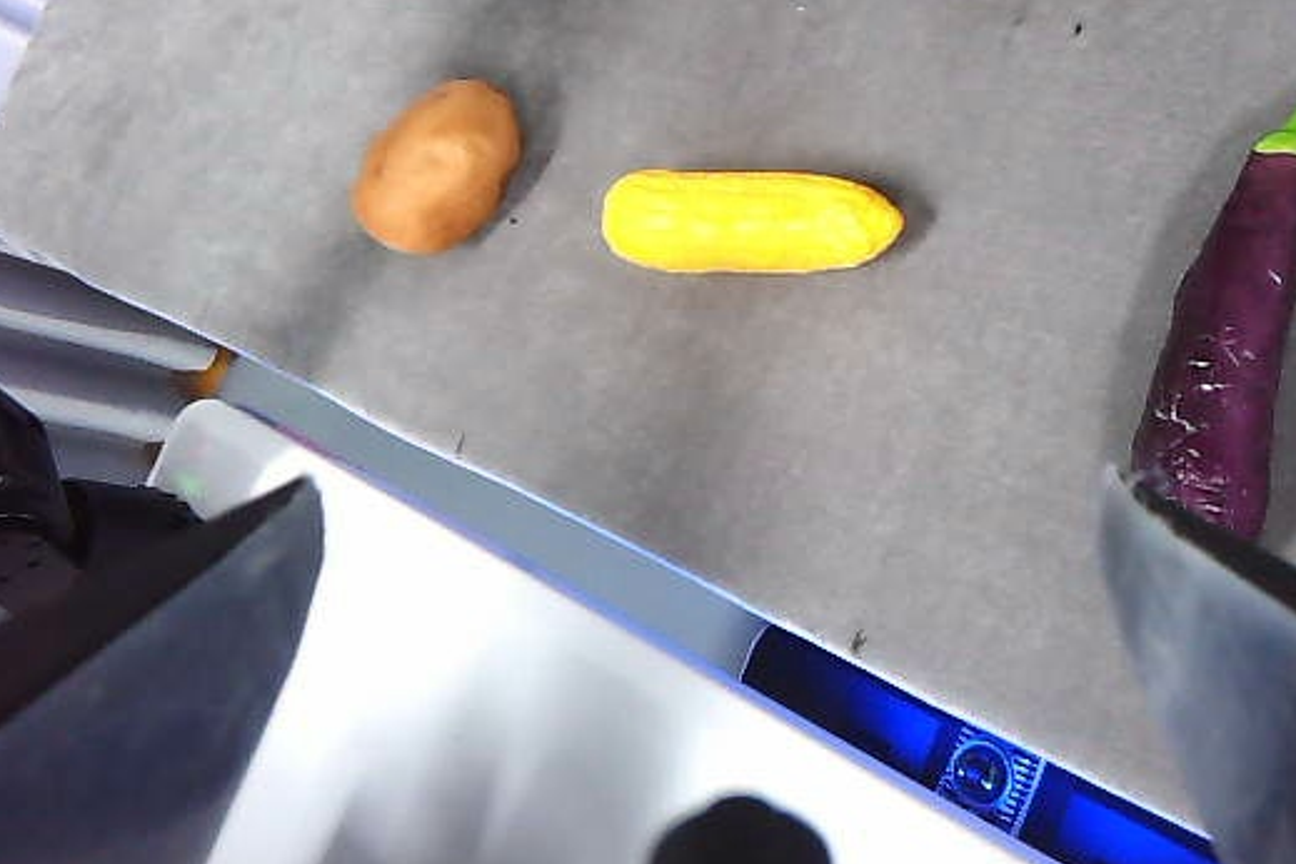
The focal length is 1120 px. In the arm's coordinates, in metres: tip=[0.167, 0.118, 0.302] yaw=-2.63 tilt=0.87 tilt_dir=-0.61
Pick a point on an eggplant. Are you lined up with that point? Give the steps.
Eggplant: at (1202, 440)
Where the gripper would land, going straight down: (1138, 686)
Error right in the picture ≈ 0.034 m
Error up in the picture ≈ 0.067 m
Picture right, in the arm's axes = (cos(yaw), sin(yaw)) = (cos(-2.63), sin(-2.63)) = (-0.872, -0.490)
Picture up, in the arm's axes = (-sin(yaw), cos(yaw)) = (0.490, -0.872)
Move = error right · picture right + error up · picture up = 0.034 · (-0.872, -0.490) + 0.067 · (0.490, -0.872) = (0.003, -0.075) m
New position = tip + move = (0.167, 0.118) + (0.003, -0.075) = (0.170, 0.043) m
Length of the move = √(0.003² + (-0.075)²) = 0.075 m
Lined up (within 0.02 m)? 0.075 ≥ 0.02, so no
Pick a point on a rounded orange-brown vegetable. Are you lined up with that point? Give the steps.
Rounded orange-brown vegetable: at (438, 166)
Where the gripper would land, going straight down: (1138, 686)
Error right in the picture ≈ -0.276 m
Error up in the picture ≈ 0.229 m
Picture right, in the arm's axes = (cos(yaw), sin(yaw)) = (cos(-2.63), sin(-2.63)) = (-0.872, -0.490)
Picture up, in the arm's axes = (-sin(yaw), cos(yaw)) = (0.490, -0.872)
Move = error right · picture right + error up · picture up = -0.276 · (-0.872, -0.490) + 0.229 · (0.490, -0.872) = (0.353, -0.064) m
New position = tip + move = (0.167, 0.118) + (0.353, -0.064) = (0.520, 0.054) m
Length of the move = √(0.353² + (-0.064)²) = 0.359 m
Lined up (within 0.02 m)? 0.359 ≥ 0.02, so no
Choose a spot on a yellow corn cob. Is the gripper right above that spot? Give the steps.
Yellow corn cob: at (670, 220)
Where the gripper would land, going straight down: (1138, 686)
Error right in the picture ≈ -0.153 m
Error up in the picture ≈ 0.179 m
Picture right, in the arm's axes = (cos(yaw), sin(yaw)) = (cos(-2.63), sin(-2.63)) = (-0.872, -0.490)
Picture up, in the arm's axes = (-sin(yaw), cos(yaw)) = (0.490, -0.872)
Move = error right · picture right + error up · picture up = -0.153 · (-0.872, -0.490) + 0.179 · (0.490, -0.872) = (0.221, -0.081) m
New position = tip + move = (0.167, 0.118) + (0.221, -0.081) = (0.388, 0.037) m
Length of the move = √(0.221² + (-0.081)²) = 0.235 m
Lined up (within 0.02 m)? 0.235 ≥ 0.02, so no
